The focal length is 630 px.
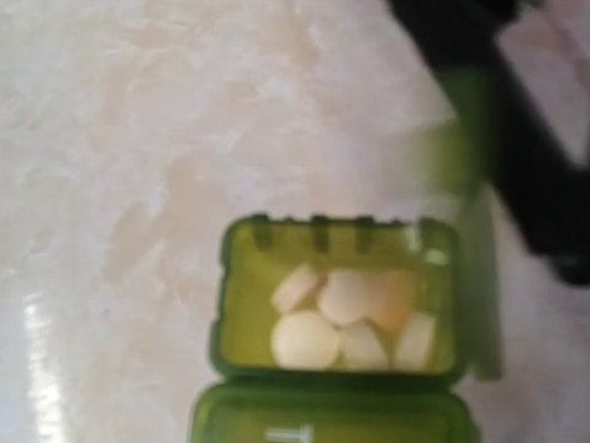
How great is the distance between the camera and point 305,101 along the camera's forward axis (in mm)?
226

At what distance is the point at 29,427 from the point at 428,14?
14.7 centimetres

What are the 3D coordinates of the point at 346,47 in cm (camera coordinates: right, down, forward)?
(2.0, -6.8, 24.2)

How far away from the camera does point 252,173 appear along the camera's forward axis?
209mm

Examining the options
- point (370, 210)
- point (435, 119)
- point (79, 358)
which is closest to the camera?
point (79, 358)

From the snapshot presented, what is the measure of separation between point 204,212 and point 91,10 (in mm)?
125

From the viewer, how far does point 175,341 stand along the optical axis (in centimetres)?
17.6

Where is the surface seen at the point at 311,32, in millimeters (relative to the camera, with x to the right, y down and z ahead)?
(7, -76, 247)

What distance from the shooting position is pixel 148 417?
164 mm

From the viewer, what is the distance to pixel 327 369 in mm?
90

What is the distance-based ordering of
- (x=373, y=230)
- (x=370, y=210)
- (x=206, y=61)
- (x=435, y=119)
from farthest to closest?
(x=206, y=61), (x=435, y=119), (x=370, y=210), (x=373, y=230)

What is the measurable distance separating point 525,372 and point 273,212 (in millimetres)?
90

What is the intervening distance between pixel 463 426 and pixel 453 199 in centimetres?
12.5

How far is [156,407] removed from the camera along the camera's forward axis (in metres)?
0.166

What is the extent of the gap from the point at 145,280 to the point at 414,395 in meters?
0.119

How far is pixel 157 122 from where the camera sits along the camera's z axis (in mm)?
223

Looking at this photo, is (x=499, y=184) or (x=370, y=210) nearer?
(x=499, y=184)

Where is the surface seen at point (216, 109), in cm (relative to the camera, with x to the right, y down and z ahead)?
(-2.8, -4.1, 22.6)

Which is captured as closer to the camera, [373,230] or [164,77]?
[373,230]

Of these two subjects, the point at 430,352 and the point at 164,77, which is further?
the point at 164,77

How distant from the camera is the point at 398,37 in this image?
244 millimetres

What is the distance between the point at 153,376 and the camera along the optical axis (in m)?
0.171
